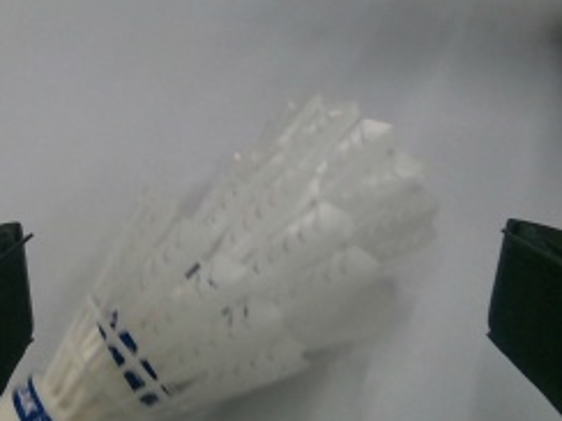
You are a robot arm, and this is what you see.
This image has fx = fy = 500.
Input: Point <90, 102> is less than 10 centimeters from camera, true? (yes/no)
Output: No
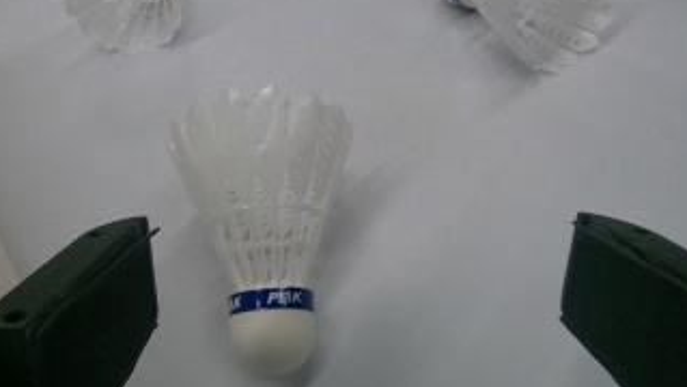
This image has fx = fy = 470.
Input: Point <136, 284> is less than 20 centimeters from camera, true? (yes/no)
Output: Yes
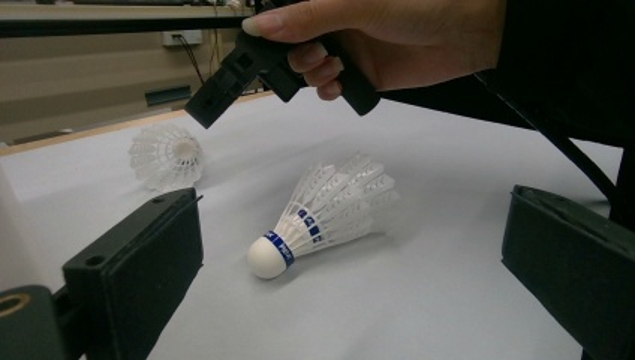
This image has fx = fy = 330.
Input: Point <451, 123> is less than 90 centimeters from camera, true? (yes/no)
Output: Yes
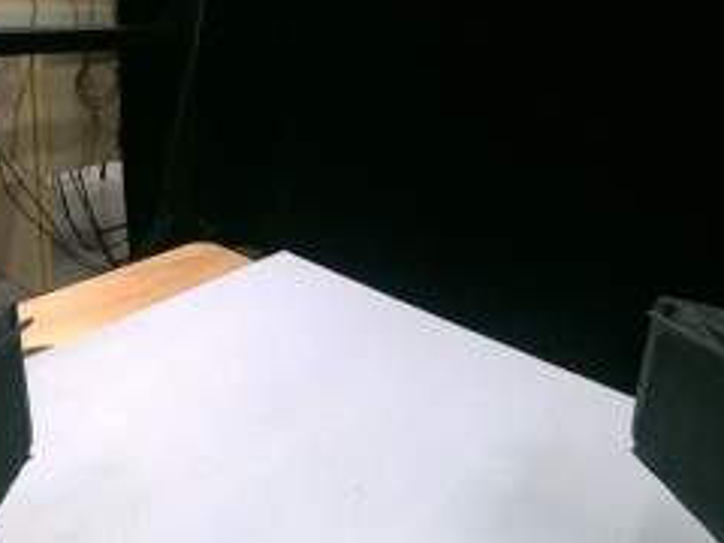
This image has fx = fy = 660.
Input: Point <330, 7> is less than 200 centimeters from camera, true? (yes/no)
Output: Yes
